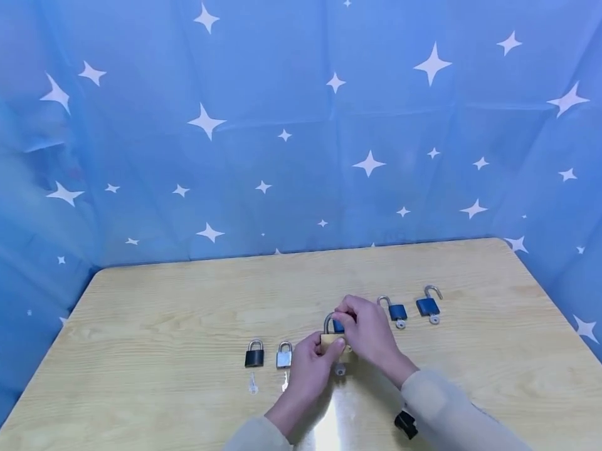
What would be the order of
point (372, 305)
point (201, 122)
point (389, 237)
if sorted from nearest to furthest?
point (372, 305) → point (201, 122) → point (389, 237)

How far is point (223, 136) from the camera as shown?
52.1cm

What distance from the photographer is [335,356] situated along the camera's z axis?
0.445 metres

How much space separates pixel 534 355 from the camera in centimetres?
48.9

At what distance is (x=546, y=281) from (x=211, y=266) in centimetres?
75.9

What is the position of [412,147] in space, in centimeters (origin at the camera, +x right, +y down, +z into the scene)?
(21.3, -16.6, 54.8)

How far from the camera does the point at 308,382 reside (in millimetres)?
406

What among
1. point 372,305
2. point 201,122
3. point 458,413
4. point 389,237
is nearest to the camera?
point 458,413

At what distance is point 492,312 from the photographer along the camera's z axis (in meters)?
0.556

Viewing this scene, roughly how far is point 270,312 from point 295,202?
257 millimetres

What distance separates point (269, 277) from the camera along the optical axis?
683 millimetres

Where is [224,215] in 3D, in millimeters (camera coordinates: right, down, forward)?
(-163, -23, 650)

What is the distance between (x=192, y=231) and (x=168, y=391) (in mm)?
332

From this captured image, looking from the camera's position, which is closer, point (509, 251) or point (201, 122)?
point (201, 122)

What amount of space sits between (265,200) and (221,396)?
0.392m

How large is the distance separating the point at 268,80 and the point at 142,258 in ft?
1.735

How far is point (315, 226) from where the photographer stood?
676mm

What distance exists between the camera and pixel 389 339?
1.385ft

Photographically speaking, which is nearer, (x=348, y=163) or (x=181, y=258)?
(x=348, y=163)

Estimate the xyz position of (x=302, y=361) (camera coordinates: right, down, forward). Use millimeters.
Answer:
(3, 219, 430)

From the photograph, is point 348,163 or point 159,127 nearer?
point 159,127

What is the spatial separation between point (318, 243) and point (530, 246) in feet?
1.620

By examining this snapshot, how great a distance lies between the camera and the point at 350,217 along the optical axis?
0.666 meters
